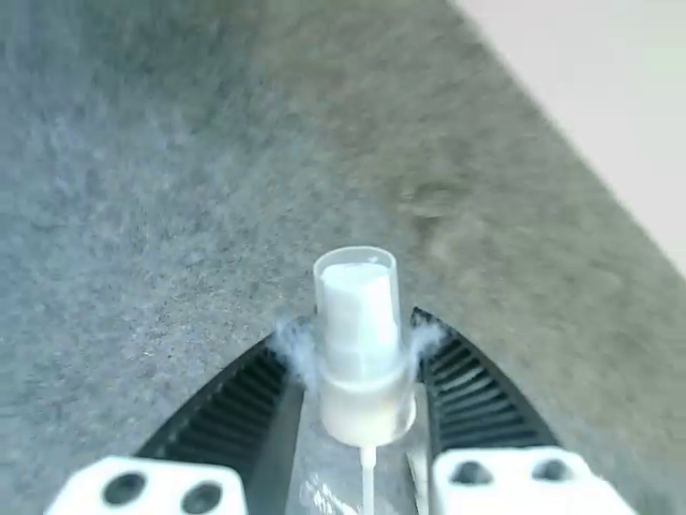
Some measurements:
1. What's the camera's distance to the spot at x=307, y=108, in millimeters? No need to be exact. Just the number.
253
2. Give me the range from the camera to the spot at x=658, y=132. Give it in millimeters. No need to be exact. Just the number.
268
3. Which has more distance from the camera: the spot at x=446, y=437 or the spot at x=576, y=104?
spot at x=576, y=104
